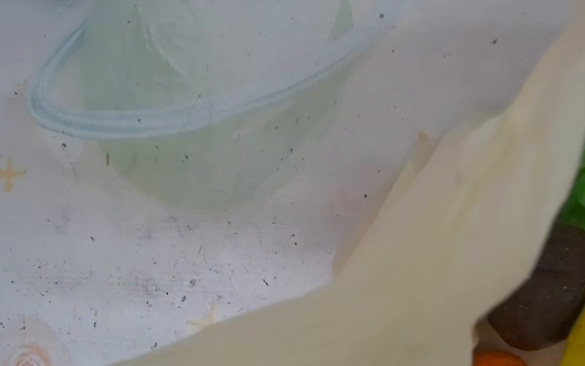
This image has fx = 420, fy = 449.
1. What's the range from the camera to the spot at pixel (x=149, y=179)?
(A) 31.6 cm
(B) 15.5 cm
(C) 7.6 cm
A
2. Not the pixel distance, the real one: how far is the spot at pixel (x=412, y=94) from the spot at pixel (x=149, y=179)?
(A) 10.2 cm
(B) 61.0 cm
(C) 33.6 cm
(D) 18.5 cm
D
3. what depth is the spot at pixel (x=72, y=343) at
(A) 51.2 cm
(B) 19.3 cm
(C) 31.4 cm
C
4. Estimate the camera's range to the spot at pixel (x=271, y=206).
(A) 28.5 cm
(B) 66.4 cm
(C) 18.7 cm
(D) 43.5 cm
A
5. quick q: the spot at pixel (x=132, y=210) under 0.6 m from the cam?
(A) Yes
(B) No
A
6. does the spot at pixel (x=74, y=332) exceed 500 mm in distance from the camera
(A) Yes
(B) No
B
